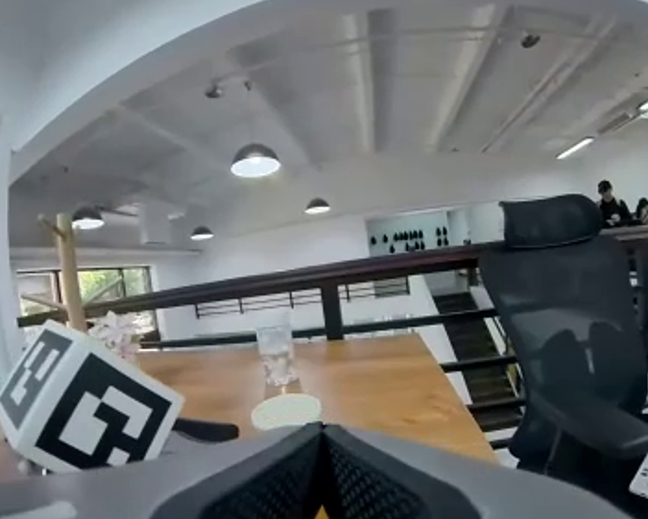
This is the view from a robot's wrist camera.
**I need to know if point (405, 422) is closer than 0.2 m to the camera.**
Nope

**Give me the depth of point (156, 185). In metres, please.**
Maybe 5.296 m.

